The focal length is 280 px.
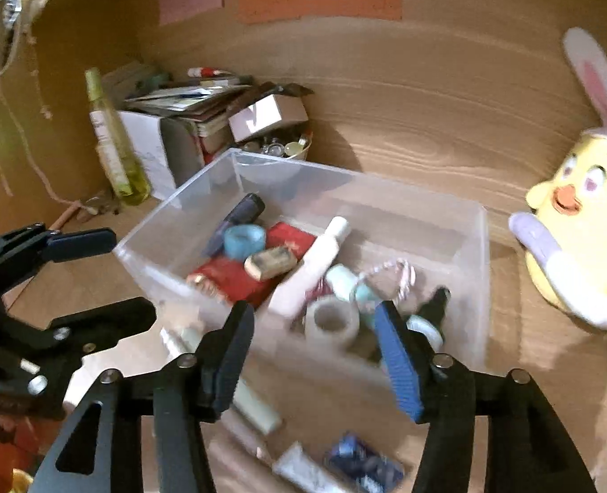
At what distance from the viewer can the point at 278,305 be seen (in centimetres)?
21.5

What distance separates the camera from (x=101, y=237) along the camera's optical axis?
15.7 centimetres

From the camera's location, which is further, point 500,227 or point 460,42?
point 500,227

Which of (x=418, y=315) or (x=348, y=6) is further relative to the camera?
(x=348, y=6)

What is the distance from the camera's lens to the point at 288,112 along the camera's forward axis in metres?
0.295

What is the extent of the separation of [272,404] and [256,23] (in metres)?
0.414

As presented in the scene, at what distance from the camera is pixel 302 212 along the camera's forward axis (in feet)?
0.952

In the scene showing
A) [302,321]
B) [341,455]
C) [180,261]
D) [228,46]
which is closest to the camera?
[341,455]

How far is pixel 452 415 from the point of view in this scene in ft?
0.171

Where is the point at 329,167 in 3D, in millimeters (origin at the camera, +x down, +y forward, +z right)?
(-70, 239, 23)

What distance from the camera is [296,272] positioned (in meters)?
0.239

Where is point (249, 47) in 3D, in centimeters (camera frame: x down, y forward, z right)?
(-26.8, 29.8, -7.7)

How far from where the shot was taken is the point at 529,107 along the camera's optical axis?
7.54 inches

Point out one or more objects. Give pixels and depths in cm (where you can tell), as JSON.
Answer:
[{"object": "pale bottle", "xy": [318, 261], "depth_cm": 24.1}, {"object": "blue packet", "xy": [365, 466], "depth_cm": 13.0}, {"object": "green bottle", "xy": [117, 153], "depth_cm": 30.1}, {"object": "red case", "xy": [237, 278], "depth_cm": 22.3}, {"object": "clear plastic box", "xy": [474, 283]}, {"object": "small dark bottle", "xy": [434, 314], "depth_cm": 17.6}]

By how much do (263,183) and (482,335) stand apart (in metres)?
0.247

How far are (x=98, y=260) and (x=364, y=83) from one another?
0.397m

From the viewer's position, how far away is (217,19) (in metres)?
0.279

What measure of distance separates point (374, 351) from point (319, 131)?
28.2 centimetres
